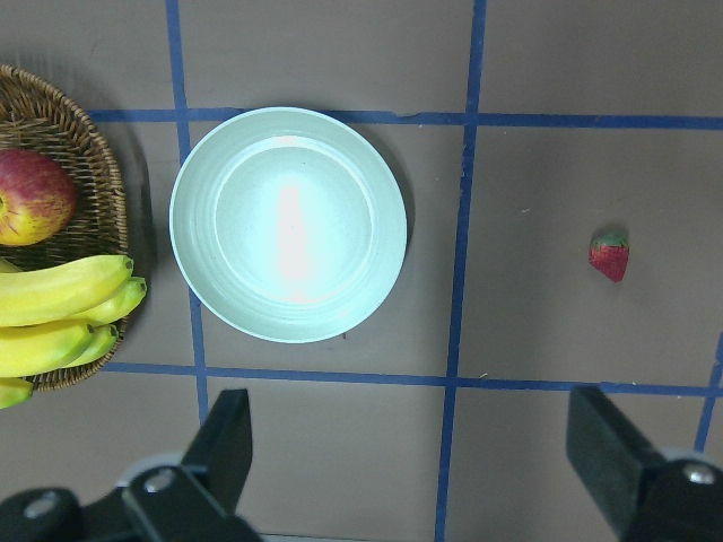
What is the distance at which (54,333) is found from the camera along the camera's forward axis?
40.4cm

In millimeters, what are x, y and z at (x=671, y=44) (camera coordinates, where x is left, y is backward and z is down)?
(-230, -403, -172)

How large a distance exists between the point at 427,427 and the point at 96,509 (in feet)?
1.442

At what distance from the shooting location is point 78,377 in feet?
1.554

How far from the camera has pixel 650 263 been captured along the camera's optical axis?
453 mm

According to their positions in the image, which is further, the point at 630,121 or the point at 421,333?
the point at 421,333

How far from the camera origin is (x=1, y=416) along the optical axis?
535 mm

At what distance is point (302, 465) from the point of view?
53.2 cm

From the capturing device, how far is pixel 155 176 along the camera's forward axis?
0.454 metres

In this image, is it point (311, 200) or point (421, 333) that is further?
point (421, 333)

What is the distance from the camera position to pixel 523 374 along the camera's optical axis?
49.0 centimetres

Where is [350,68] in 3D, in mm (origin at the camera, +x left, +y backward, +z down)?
(16, -421, -160)

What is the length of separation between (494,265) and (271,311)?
0.200 meters

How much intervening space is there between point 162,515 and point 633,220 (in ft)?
1.460

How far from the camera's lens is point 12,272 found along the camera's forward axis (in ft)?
1.390

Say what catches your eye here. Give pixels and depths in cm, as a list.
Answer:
- plate (288, 226): 45.4 cm

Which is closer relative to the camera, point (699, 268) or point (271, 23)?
point (271, 23)

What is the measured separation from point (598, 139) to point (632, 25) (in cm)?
8.6
